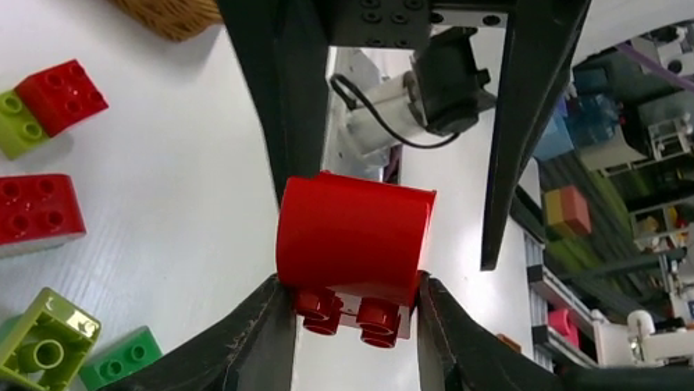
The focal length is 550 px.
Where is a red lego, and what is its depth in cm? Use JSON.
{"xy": [59, 95], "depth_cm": 29.2}
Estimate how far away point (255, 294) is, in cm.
12.9
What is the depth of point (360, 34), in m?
0.193
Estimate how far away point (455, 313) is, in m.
0.112
